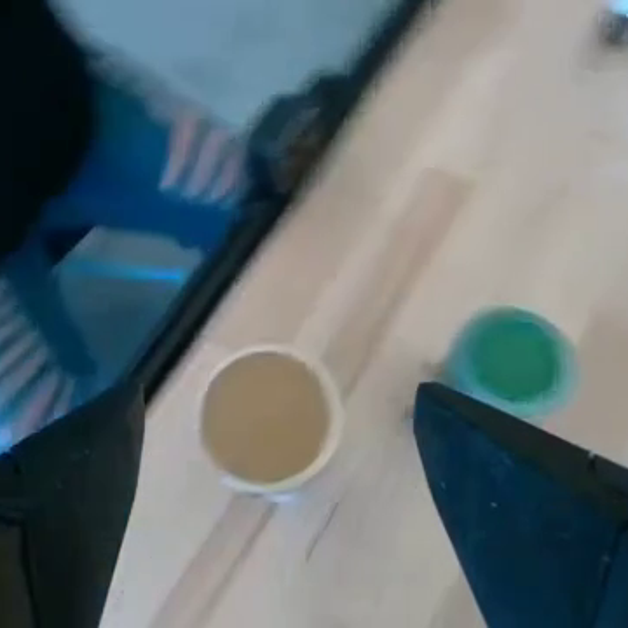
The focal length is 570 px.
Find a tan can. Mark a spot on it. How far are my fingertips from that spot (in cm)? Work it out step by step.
Where the fingertips would meet: at (287, 407), depth ~ 10.9 cm
Tan can: at (271, 416), depth ~ 22.5 cm
Forward = object depth - fingertip depth = 22.5 - 10.9 = 11.6 cm
Right of the fingertips ~ 0.5 cm
Down from the fingertips ~ 2.3 cm
Straight-line distance = sqrt(forward**2 + right**2 + down**2) = sqrt(11.6**2 + 0.5**2 + 2.3**2) = 11.8 cm
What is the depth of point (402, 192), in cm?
37.5
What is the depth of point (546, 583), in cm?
7.0
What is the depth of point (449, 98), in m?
0.397
